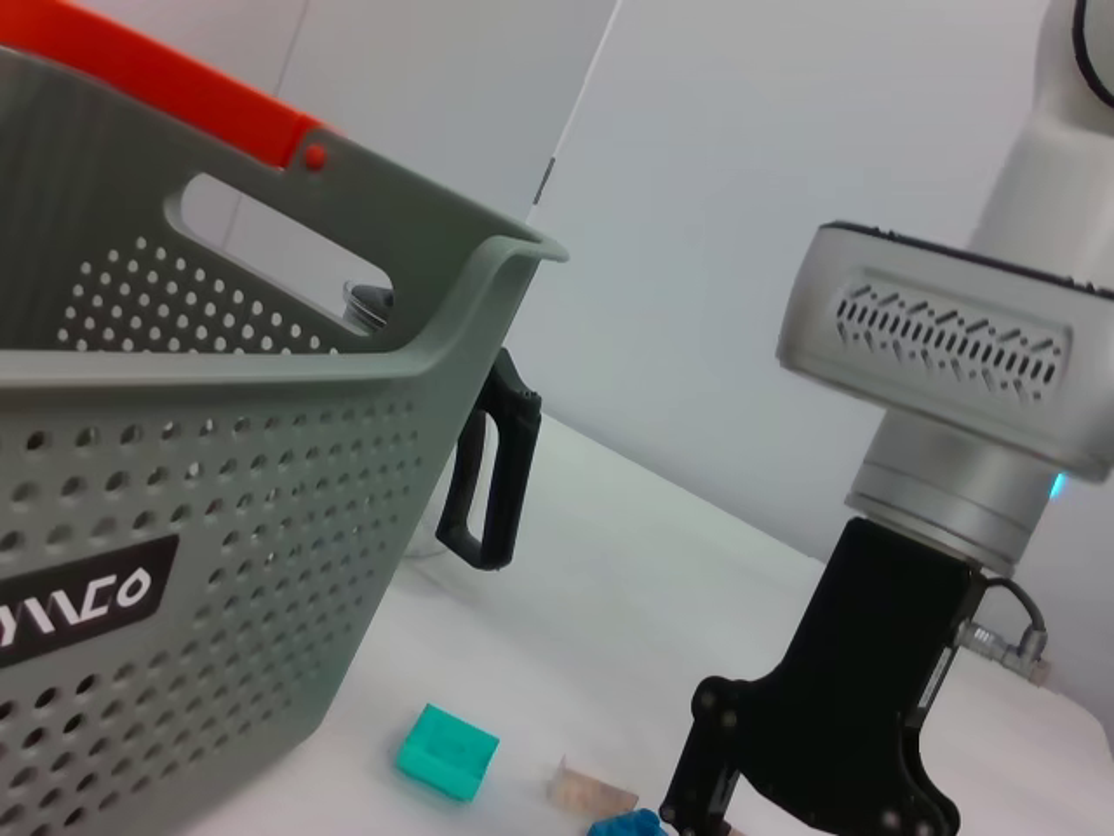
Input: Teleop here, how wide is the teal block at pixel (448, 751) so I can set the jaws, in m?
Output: 0.031 meters
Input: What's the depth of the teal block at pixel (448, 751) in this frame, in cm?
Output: 39.2 centimeters
